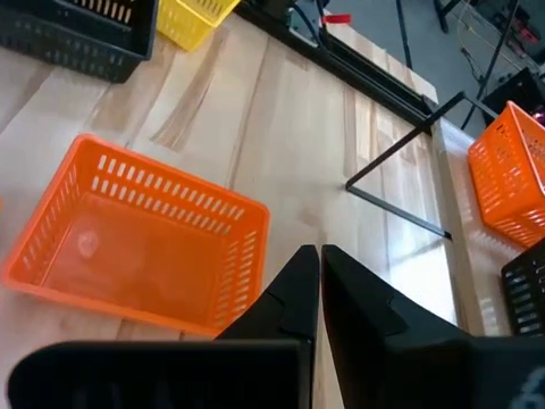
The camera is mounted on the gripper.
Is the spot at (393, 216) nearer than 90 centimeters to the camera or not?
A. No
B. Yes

B

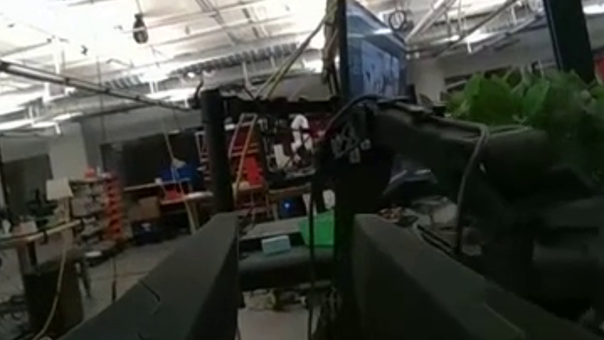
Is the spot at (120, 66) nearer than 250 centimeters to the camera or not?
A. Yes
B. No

B

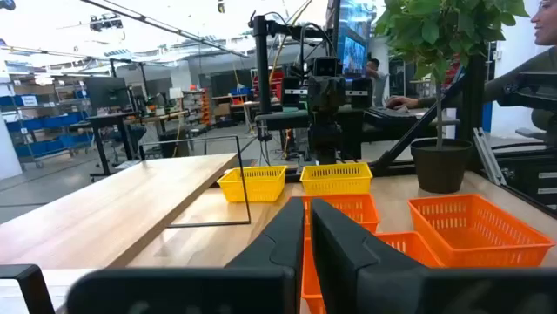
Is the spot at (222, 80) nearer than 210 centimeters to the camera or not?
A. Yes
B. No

B

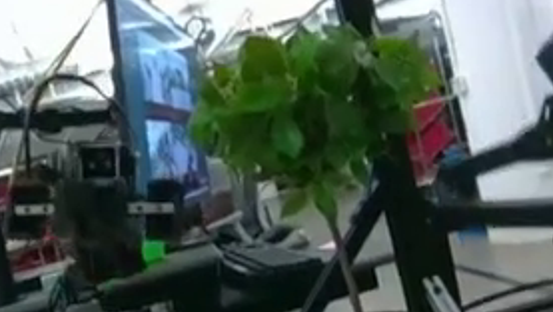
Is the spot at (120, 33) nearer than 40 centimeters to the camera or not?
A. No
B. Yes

A

